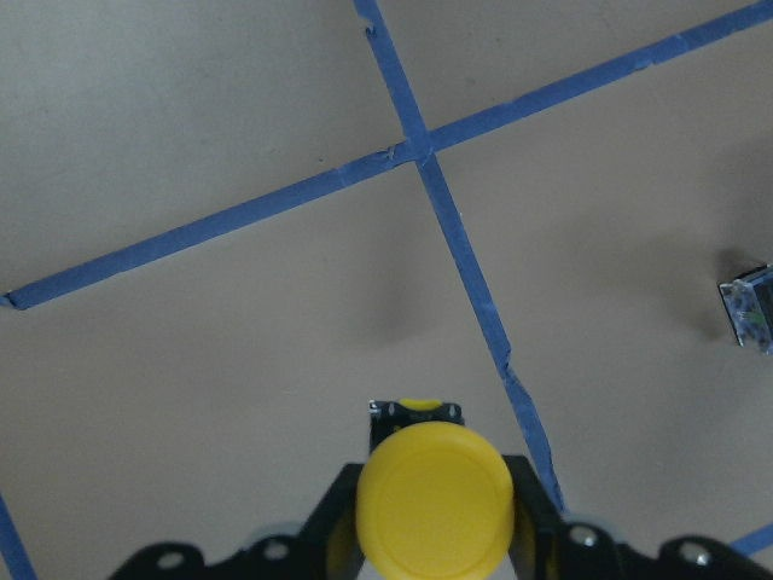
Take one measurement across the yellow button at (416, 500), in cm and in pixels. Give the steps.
Physical span ≈ 3.8 cm
Endpoints: (356, 500), (512, 500)
Span in the image = 512 - 356 = 156 px
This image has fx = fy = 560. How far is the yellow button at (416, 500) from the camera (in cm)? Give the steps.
Distance = focal length × physical span / span in the image = 560 × 3.8 / 156 = 13.6 cm
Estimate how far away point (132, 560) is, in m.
0.105
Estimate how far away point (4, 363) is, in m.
0.254
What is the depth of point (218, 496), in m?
0.260
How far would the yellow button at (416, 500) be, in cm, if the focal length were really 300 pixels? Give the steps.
Distance = focal length × physical span / span in the image = 300 × 3.8 / 156 = 7.3 cm
